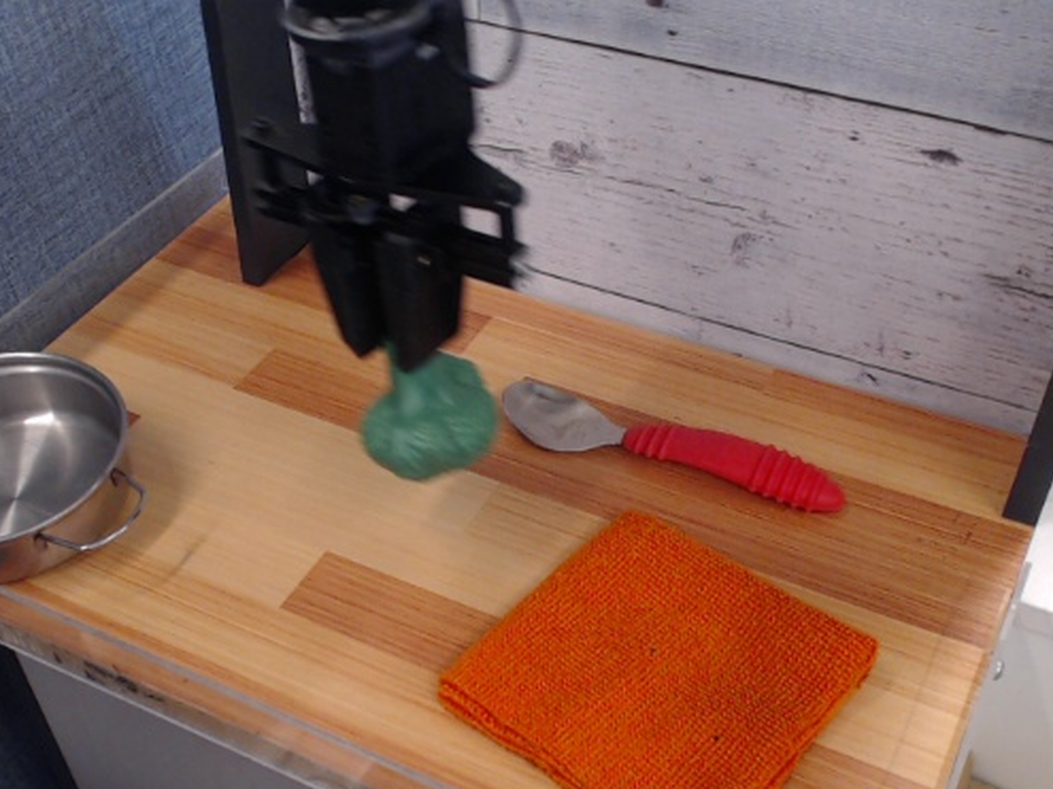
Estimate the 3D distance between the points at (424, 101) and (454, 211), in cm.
3.4
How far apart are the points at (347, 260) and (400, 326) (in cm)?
2.7
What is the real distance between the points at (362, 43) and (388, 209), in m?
0.07
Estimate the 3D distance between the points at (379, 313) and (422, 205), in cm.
5.4
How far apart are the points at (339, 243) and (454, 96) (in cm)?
5.7
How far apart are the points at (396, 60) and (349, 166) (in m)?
0.04
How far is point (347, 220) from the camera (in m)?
0.40
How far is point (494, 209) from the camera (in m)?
0.37
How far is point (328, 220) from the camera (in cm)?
40.2
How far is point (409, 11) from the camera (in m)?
0.36
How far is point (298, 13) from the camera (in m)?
0.35
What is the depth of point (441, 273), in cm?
40.0
